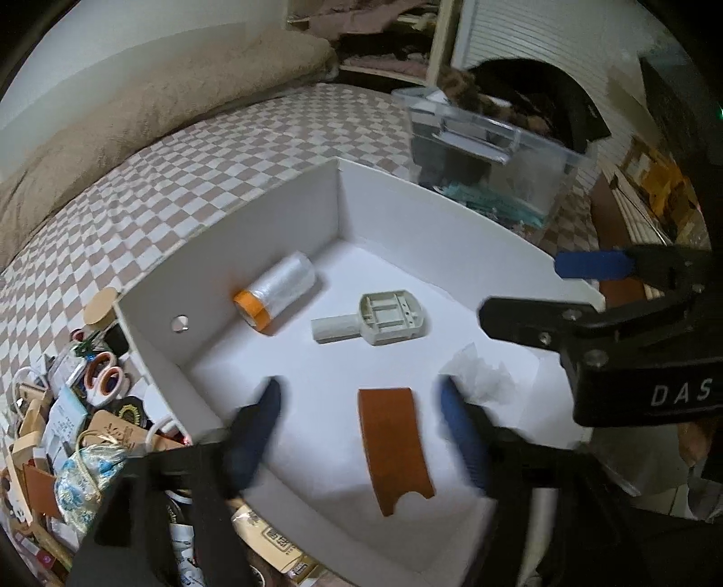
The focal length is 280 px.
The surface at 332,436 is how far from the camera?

About 21.7 centimeters.

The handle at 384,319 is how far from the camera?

About 26.4 centimeters.

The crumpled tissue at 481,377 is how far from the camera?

About 23.9 centimeters.

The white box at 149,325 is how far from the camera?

About 18.2 centimeters.

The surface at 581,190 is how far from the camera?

About 55.1 centimeters.

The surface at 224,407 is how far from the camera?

About 21.9 centimeters.

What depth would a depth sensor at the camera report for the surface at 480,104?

About 20.5 centimeters.

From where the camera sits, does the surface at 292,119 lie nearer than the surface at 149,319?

Nope.

